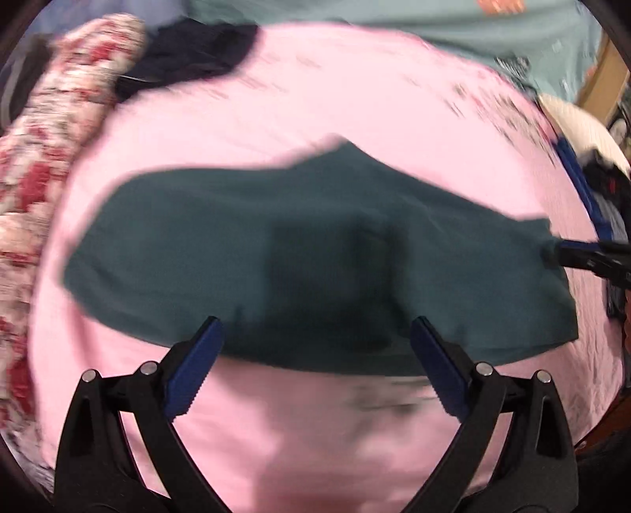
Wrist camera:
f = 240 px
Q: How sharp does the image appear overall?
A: The image is somewhat blurred, with soft detail across much of the fabric.
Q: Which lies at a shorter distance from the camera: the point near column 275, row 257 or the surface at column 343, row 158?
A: the point near column 275, row 257
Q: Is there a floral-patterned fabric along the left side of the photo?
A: Yes, there is.
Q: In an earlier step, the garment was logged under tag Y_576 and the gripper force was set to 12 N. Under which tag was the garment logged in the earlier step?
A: The garment was logged under tag Y_576.
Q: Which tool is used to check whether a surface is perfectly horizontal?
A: A spirit level.
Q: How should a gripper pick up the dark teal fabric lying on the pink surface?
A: It should pinch the fabric gently at an edge or corner and lift slowly, so as not to catch the pink cloth beneath.
